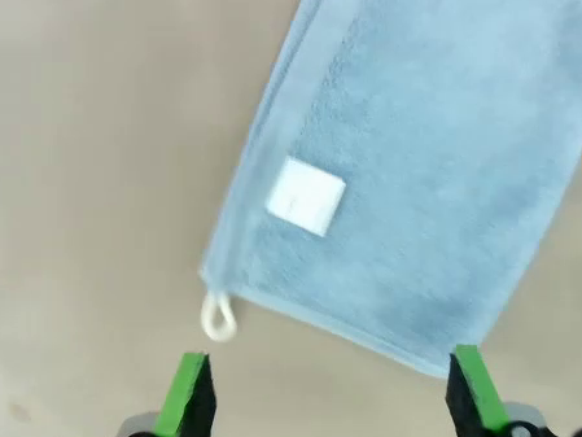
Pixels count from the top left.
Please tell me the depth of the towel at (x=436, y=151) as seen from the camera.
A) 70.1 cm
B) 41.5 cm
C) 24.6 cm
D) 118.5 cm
C
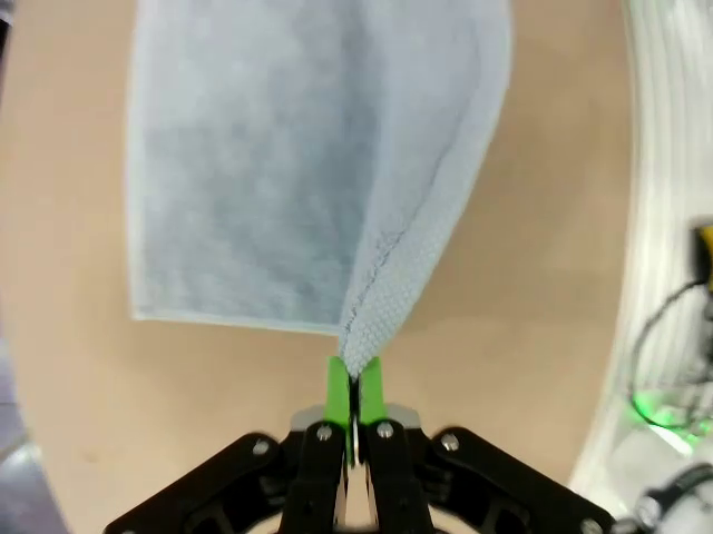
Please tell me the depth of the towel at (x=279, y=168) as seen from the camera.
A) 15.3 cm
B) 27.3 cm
B
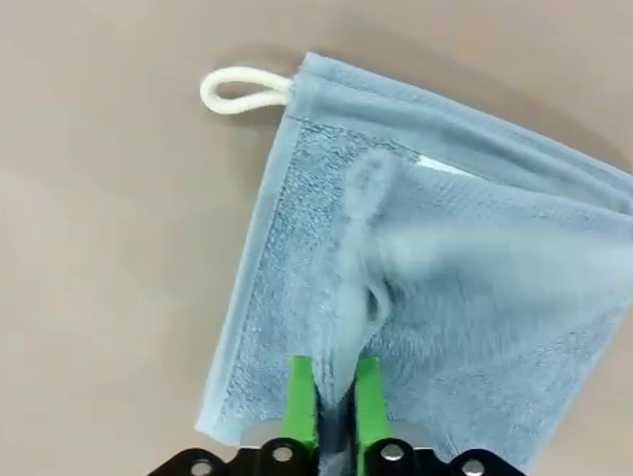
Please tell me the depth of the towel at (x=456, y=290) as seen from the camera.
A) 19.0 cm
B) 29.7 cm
A
